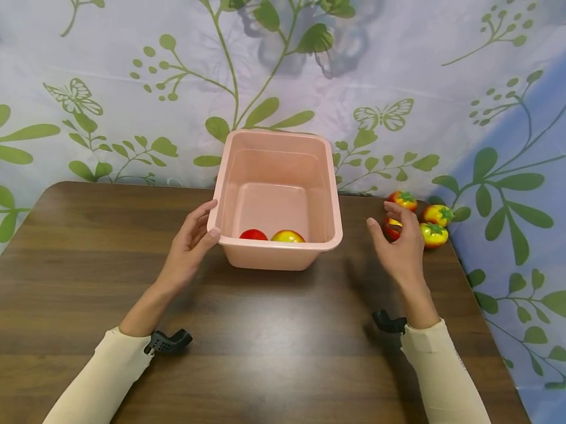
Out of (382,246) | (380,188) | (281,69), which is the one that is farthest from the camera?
(380,188)

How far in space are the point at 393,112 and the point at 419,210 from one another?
0.353 m

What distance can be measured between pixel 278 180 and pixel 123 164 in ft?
1.285

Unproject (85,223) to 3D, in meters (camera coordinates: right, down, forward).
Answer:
(-0.446, 0.029, 0.622)

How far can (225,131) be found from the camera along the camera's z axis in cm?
60.8

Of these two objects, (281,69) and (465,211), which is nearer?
(281,69)

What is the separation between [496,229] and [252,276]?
0.524 meters

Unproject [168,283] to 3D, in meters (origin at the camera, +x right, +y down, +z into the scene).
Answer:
(-0.172, 0.119, 0.413)

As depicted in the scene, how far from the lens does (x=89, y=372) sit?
370 mm

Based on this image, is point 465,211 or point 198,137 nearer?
point 198,137

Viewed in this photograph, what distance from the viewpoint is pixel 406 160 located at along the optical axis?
652 mm

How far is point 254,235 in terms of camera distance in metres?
0.588

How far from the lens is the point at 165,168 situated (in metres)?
0.673

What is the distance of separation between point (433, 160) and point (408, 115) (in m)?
0.148

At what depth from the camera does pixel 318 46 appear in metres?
0.468

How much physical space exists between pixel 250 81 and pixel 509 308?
2.250 ft

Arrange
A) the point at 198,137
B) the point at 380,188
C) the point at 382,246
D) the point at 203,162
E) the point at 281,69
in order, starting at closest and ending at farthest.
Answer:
1. the point at 382,246
2. the point at 281,69
3. the point at 198,137
4. the point at 203,162
5. the point at 380,188

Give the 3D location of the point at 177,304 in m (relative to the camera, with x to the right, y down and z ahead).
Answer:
(-0.210, 0.205, 0.547)

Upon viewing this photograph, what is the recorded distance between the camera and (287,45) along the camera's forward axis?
18.26 inches

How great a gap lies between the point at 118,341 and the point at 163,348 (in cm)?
6.4

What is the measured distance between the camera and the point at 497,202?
0.580 m

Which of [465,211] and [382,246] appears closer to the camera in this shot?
[382,246]

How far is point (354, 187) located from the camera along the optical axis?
757 millimetres
